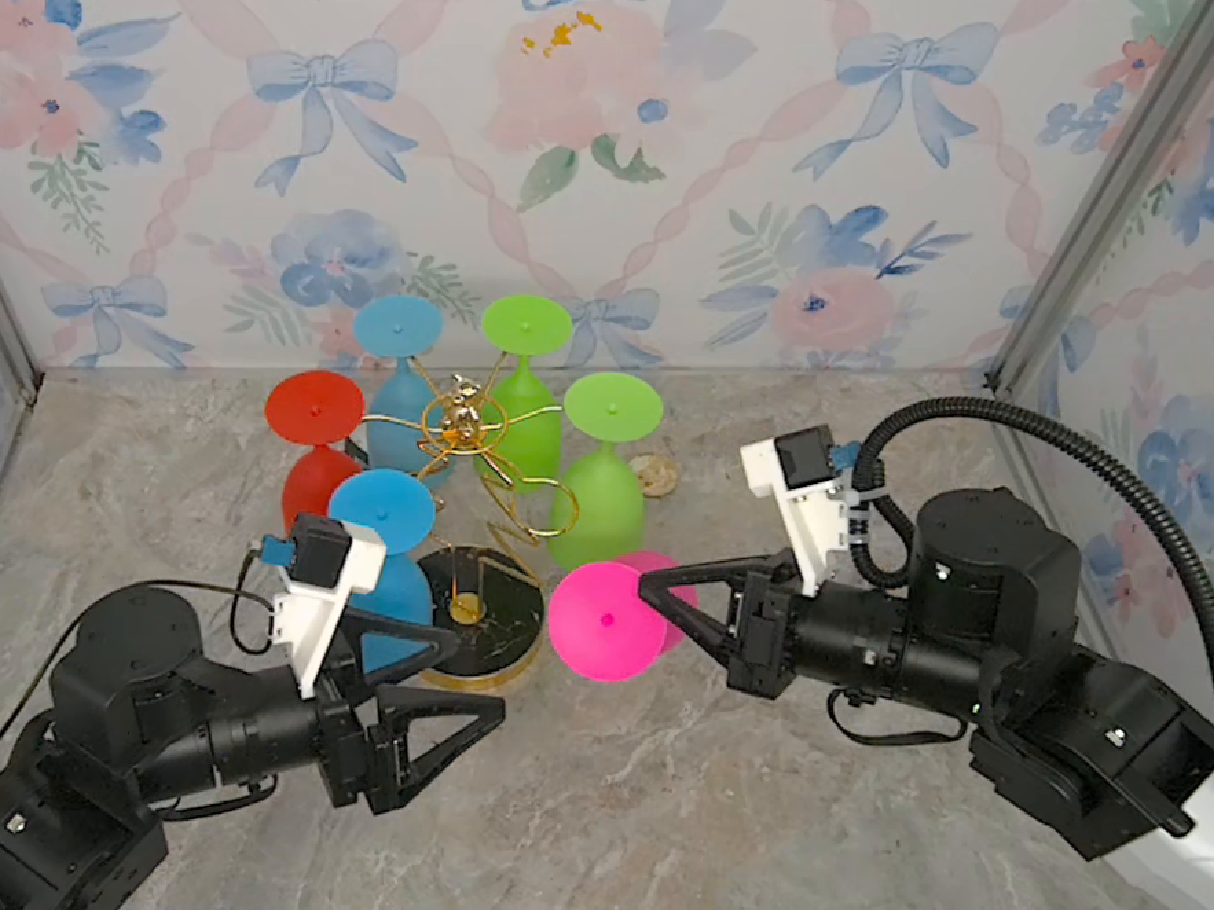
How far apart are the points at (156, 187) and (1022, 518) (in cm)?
88.8
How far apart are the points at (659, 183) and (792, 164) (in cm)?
13.6
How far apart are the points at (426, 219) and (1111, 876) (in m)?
0.887
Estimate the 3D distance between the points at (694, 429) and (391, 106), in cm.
49.5
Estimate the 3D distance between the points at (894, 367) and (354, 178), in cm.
70.3
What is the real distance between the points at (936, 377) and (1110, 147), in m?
0.305
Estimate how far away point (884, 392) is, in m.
1.228
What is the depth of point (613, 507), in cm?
83.6
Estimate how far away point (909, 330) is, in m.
1.226
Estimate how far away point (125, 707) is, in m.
0.461
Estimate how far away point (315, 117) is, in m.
1.013
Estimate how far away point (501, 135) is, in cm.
102.5
